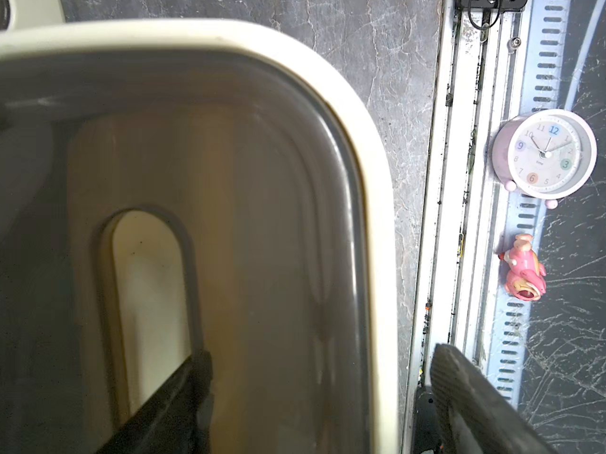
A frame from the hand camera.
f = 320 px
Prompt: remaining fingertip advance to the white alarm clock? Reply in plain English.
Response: Approx. 246 millimeters.

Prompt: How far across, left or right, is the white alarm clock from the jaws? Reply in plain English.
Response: Something like 227 millimeters right.

